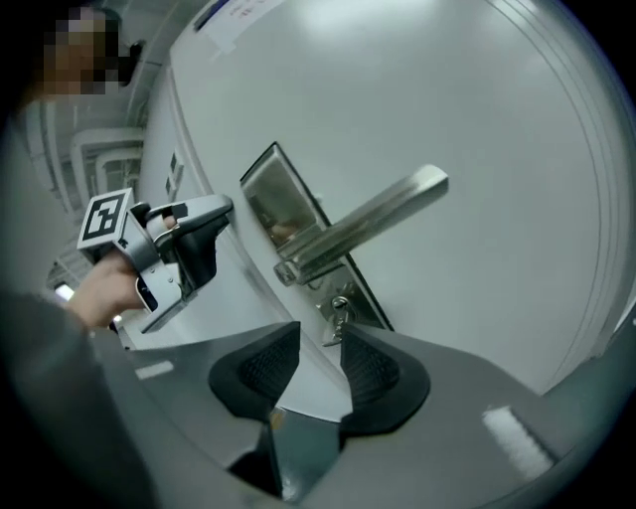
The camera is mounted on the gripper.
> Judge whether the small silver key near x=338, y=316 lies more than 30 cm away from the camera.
No.
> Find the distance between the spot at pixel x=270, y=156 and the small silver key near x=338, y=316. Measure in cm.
About 19.3 cm.
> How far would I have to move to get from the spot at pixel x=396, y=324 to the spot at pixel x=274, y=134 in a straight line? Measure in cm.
About 26.0 cm.
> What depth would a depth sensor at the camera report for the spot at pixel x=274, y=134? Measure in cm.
About 13.8 cm.
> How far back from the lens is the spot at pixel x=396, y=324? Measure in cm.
About 15.9 cm.
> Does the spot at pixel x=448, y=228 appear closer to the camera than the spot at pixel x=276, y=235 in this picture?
Yes.
